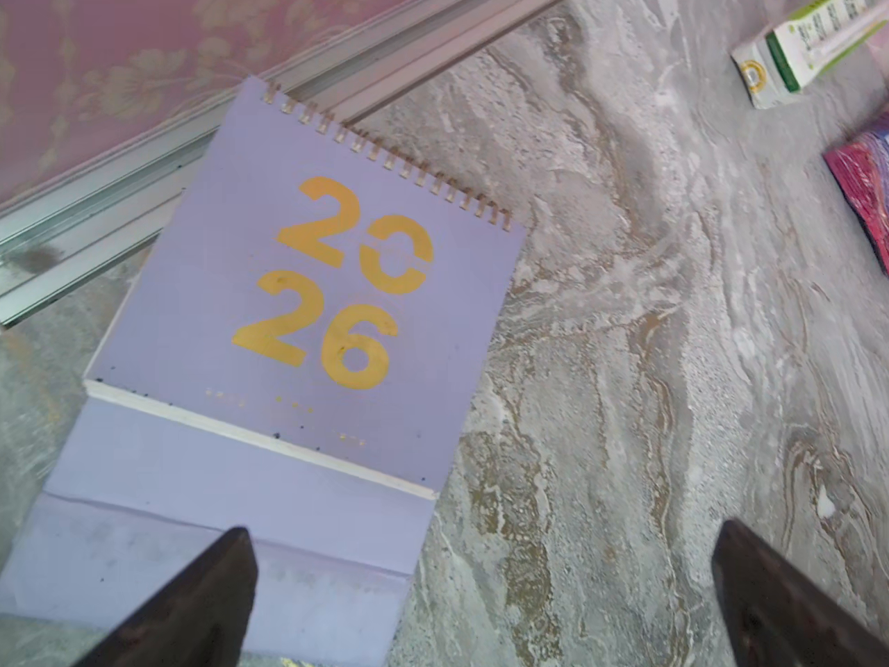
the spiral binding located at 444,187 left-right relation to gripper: left
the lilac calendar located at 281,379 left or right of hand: left
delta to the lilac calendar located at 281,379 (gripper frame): 8.8 cm left, 3.8 cm down, 9.9 cm forward
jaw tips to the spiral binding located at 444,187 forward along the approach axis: 17.2 cm
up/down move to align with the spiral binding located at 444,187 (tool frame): 1.9 cm up
